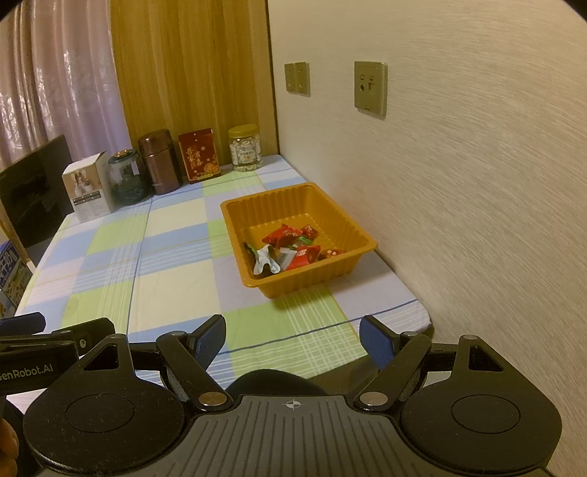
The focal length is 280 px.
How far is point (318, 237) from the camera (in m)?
0.546
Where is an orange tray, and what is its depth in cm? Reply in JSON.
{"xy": [251, 217], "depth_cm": 58.6}
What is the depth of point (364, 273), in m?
0.458
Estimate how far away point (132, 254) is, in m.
0.564
